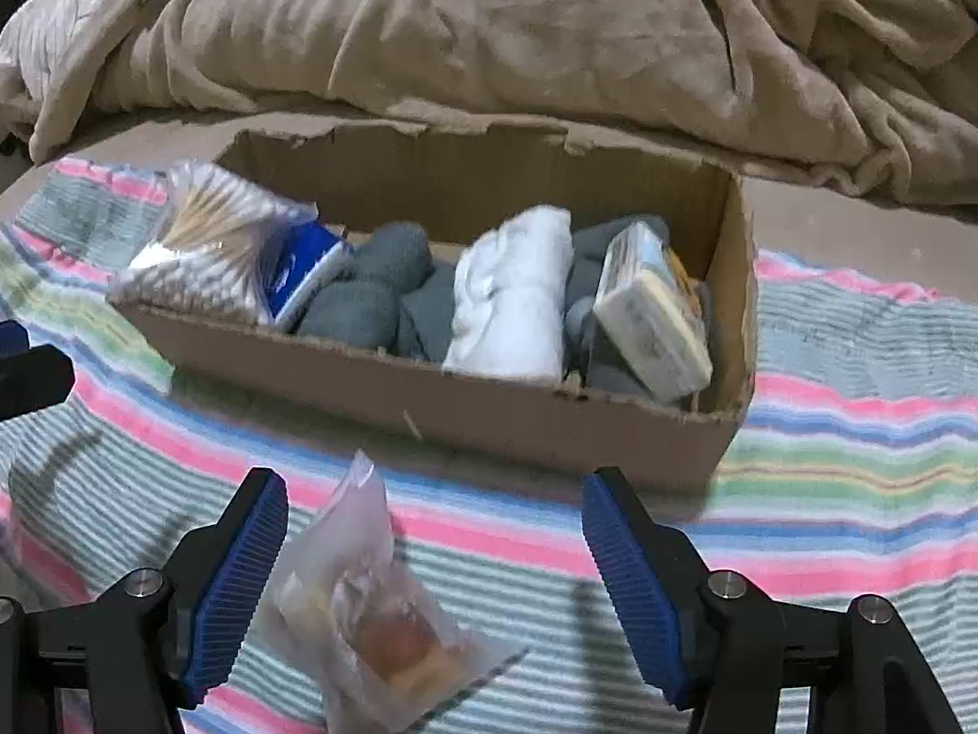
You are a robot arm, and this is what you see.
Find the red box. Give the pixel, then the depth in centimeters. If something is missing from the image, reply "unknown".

unknown

Locate a small packet with one point. If something is missing from the image, reply "unknown".

column 656, row 310

At which pixel can you see the long cardboard box, and how far away, in centimeters? If something is missing from the image, reply "unknown".

column 443, row 394, 17.0 centimeters

Where in the image can you see the striped towel? If something is missing from the image, reply "unknown".

column 886, row 460

